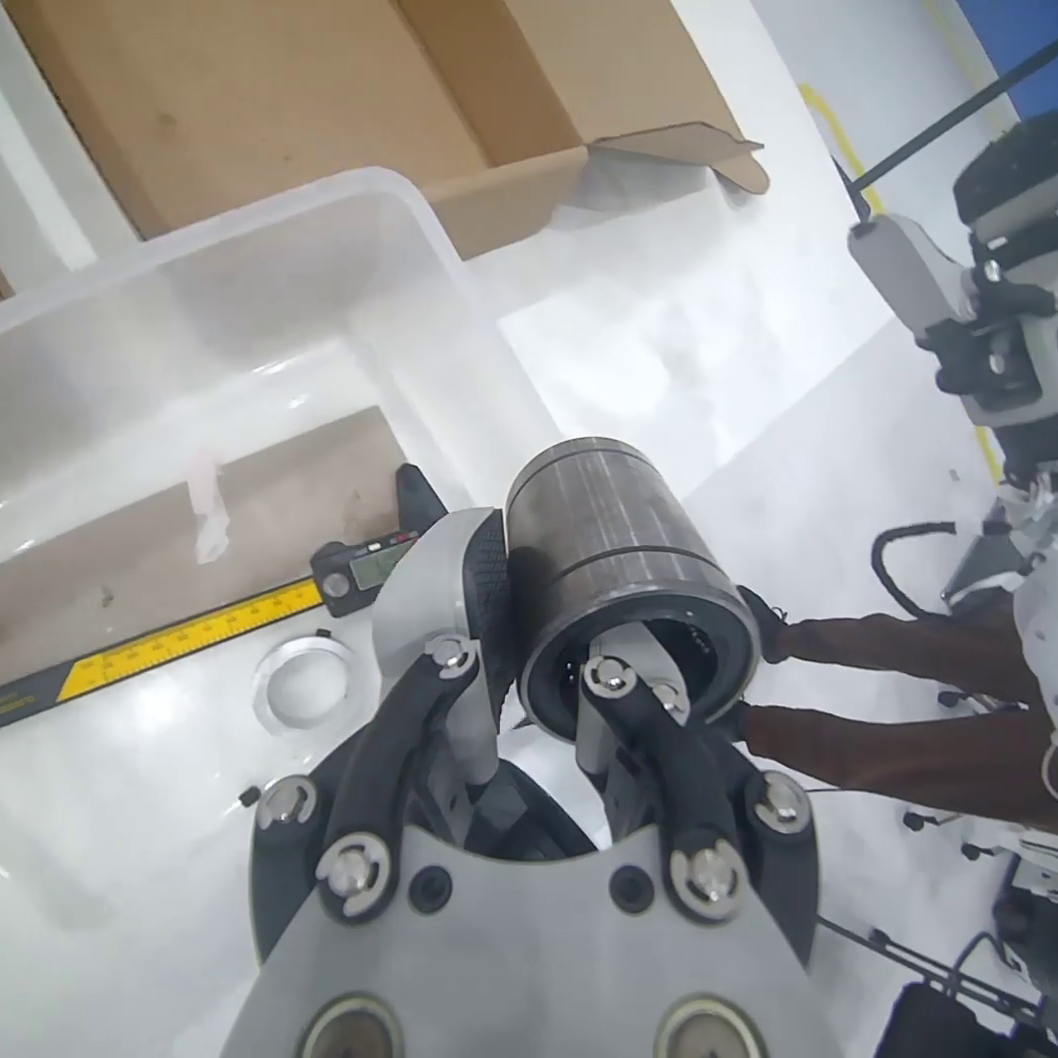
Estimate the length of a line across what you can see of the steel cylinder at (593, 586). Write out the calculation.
Actual span ≈ 4.9 cm
Endpoints: (511, 597), (723, 570)
Span in pixels = sqrt((723 - 511)^2 + (597 - 570)^2) = 214 px
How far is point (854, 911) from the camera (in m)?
1.40
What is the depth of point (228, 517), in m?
0.22
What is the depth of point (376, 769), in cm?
7.6
